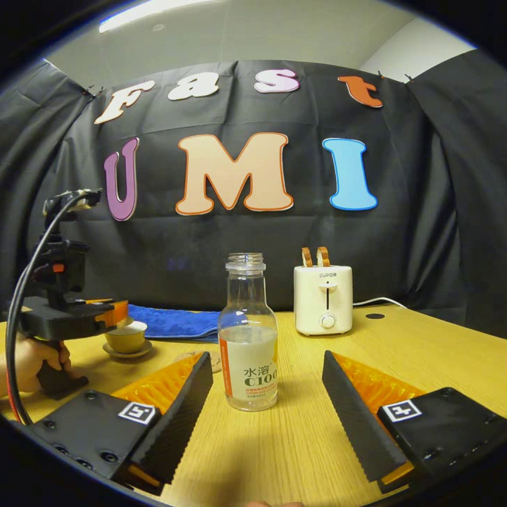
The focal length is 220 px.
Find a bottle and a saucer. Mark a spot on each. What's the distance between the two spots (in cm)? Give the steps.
Bottle: at (247, 319), depth ≈ 20.6 cm
Saucer: at (146, 346), depth ≈ 33.5 cm
Gap in the image plane ≈ 23.0 cm
Depth gap = 33.5 - 20.6 = 12.9 cm
Distance = √(gap in the image plane² + depth gap²) = √(23.0² + 12.9²) = 26.4 cm
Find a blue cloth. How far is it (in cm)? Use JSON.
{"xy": [174, 324], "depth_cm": 45.7}
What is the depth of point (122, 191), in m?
0.634
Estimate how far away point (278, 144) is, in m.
0.657
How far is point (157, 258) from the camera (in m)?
0.673
